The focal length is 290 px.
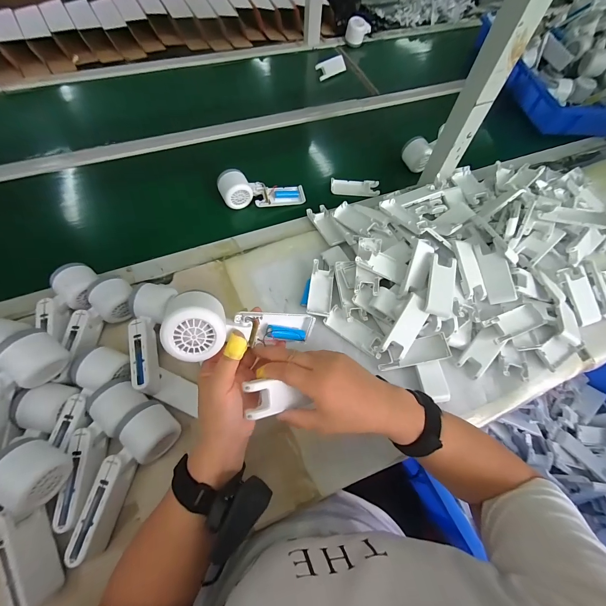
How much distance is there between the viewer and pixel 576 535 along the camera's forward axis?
0.241 metres

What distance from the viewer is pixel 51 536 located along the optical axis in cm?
31.1

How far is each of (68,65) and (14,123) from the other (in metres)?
1.182

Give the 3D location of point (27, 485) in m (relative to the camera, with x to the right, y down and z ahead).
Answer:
(-0.270, 0.178, 0.282)

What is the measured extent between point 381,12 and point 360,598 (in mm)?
1378

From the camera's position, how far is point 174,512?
279mm

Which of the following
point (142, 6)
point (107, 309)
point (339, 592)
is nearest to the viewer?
point (339, 592)

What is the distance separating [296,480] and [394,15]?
4.310 feet

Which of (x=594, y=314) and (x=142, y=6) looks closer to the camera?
(x=594, y=314)

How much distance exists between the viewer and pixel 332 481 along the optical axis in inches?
15.14

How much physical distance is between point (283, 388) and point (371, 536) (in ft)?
0.536

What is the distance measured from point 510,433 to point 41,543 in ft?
2.520

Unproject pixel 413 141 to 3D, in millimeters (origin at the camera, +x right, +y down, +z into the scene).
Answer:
(237, -347, 622)

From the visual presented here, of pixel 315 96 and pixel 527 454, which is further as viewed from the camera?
pixel 315 96

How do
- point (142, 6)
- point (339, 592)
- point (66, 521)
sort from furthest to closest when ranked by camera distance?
point (142, 6) → point (66, 521) → point (339, 592)

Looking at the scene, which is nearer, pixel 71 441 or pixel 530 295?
pixel 71 441

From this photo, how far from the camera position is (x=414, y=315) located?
1.436 feet

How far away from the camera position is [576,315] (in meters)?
0.479

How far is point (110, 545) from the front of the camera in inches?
13.32

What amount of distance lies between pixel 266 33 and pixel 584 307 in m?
1.046

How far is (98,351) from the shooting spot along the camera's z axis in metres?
0.395

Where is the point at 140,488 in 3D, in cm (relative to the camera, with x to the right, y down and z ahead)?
(-20.4, 23.4, 36.3)

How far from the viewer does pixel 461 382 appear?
442mm
